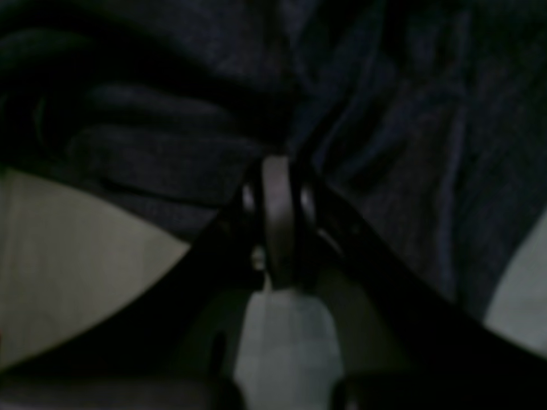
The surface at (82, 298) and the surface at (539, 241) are 20 centimeters apart.
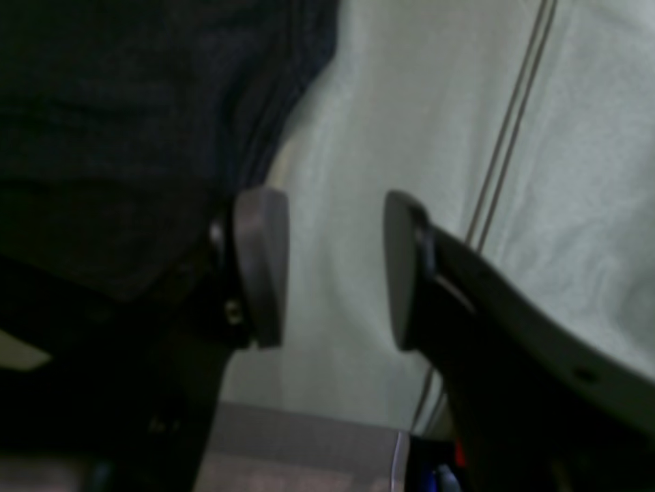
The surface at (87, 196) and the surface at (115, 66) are 7 centimeters apart.
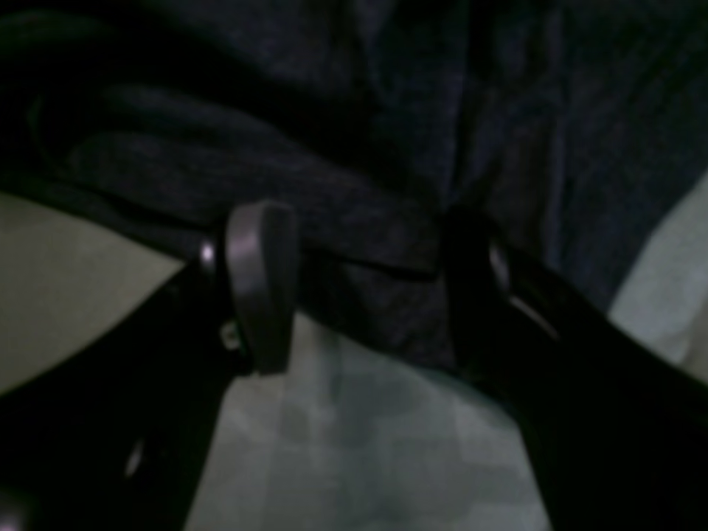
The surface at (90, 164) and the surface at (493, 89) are 13 centimeters apart.
